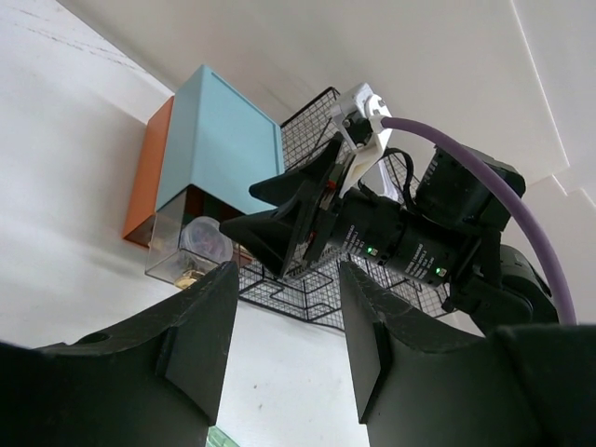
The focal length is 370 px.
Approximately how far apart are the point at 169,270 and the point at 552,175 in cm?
98.2

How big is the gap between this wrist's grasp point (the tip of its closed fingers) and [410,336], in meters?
0.083

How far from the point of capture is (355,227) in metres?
0.298

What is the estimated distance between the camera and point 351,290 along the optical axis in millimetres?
116

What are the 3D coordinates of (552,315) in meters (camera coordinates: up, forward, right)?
(-0.064, 0.266, 0.186)

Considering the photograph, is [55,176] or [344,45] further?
[344,45]

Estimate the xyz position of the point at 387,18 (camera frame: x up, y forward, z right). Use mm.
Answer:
(359, 617, 149)

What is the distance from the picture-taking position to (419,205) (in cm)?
28.6

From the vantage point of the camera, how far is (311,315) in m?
0.702

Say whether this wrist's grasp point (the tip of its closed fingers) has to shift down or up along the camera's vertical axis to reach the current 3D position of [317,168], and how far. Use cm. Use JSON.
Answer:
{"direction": "up", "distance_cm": 7.3}

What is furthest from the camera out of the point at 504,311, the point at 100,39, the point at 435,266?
the point at 100,39

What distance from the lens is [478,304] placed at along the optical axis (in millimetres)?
276

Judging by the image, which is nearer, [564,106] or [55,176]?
[55,176]

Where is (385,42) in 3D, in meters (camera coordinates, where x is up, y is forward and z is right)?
(0.334, 0.648, 0.151)

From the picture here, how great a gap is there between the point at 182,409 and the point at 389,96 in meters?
0.751

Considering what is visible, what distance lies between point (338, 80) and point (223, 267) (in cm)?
65.3

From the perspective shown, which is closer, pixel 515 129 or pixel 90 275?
pixel 90 275

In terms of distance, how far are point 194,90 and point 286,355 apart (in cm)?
42.6

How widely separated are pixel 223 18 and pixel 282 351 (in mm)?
563

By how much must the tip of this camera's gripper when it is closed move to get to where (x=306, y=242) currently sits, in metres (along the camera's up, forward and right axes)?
(0.005, 0.149, 0.011)

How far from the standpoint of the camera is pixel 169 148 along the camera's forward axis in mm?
463

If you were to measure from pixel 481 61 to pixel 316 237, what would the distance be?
60.5 centimetres

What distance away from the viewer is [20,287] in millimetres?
348

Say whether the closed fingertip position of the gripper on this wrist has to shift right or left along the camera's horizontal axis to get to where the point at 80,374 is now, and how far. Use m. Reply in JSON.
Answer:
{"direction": "left", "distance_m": 0.023}

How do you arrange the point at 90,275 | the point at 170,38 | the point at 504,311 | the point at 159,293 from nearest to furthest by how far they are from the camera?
the point at 504,311
the point at 90,275
the point at 159,293
the point at 170,38

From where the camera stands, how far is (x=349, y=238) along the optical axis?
302 mm

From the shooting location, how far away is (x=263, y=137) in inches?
21.95
